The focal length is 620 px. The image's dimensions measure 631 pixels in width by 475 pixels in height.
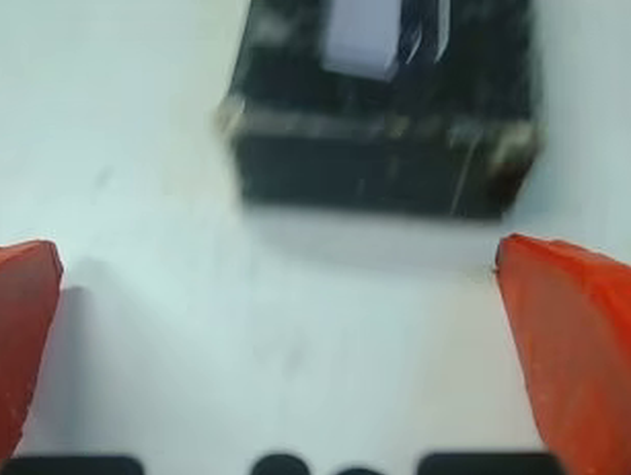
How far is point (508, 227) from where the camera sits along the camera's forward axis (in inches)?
5.76

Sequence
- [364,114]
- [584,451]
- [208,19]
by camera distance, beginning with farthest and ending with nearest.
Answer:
1. [208,19]
2. [364,114]
3. [584,451]

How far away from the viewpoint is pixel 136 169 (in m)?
0.156

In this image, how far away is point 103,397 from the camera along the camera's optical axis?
12.1cm

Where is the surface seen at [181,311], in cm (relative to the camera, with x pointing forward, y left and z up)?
(13.3, 2.9, -1.6)

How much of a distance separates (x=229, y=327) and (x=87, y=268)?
37 mm

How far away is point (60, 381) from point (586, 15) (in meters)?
0.172

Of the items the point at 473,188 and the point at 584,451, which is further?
the point at 473,188

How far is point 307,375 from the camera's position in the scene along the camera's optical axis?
12.5 cm

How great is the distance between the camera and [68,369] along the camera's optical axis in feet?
0.410

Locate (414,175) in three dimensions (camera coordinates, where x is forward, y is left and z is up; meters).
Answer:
(0.135, -0.021, 0.013)

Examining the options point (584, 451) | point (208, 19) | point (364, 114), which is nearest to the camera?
point (584, 451)

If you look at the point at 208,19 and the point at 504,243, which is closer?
the point at 504,243

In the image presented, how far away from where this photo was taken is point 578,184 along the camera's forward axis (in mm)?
154

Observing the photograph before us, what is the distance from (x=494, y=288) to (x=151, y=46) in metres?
0.116

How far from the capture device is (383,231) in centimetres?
14.5

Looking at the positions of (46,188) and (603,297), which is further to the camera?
(46,188)

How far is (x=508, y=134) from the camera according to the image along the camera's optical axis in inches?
4.95

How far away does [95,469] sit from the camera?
57 mm

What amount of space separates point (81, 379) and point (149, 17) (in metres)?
0.113

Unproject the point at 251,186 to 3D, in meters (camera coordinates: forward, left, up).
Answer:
(0.143, 0.015, 0.011)

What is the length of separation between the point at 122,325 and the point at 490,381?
0.078 metres

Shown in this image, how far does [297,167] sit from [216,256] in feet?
0.089
